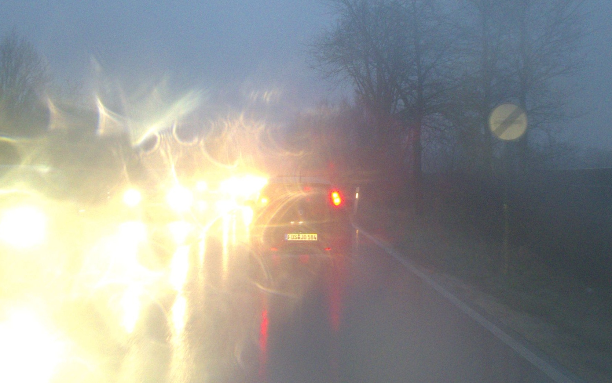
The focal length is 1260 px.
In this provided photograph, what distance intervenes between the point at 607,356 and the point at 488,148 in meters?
8.18

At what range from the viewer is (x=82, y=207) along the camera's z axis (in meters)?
17.0

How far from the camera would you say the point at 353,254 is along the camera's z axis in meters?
19.1

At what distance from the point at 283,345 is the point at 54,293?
4.05 metres

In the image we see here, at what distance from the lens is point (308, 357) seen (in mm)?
19298

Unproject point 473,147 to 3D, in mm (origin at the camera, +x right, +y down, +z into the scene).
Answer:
(2544, -662, 19139)

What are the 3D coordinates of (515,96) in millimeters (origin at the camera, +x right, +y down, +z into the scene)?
(3172, -1434, 19094)

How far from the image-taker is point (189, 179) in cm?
4151

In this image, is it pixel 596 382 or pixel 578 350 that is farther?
pixel 578 350

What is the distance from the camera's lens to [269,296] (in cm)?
1914

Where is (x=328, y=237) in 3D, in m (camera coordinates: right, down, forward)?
(0.34, 0.69, 19.25)

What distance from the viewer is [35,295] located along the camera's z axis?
55.0 feet

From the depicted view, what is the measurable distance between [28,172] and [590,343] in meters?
8.18

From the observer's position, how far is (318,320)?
63.1ft

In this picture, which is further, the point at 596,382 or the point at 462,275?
the point at 462,275

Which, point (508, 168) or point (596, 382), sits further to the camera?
point (508, 168)

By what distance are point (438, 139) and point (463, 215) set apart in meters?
1.22

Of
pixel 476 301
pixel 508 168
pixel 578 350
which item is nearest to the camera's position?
pixel 578 350

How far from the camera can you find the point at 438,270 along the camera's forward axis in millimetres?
19380

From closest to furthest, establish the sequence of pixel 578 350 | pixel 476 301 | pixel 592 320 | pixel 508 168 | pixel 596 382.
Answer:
pixel 596 382, pixel 578 350, pixel 592 320, pixel 476 301, pixel 508 168

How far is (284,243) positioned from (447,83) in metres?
3.46

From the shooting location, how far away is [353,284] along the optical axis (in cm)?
1920

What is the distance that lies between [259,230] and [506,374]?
436cm
